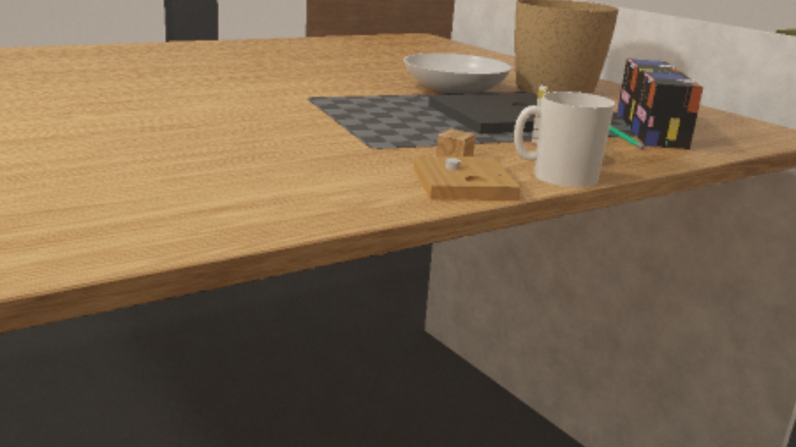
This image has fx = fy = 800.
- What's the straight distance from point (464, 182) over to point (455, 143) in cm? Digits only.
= 11
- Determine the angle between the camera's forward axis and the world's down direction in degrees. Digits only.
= 69
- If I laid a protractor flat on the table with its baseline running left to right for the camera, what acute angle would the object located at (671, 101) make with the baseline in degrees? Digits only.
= 86
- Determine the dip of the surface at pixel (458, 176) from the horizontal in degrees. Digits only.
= 4
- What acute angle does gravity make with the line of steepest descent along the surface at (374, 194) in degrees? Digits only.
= 90
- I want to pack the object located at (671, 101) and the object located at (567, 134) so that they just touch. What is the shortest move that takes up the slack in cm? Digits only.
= 18
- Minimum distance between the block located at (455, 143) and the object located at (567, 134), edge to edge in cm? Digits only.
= 6
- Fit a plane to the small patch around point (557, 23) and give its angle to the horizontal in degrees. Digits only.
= 87
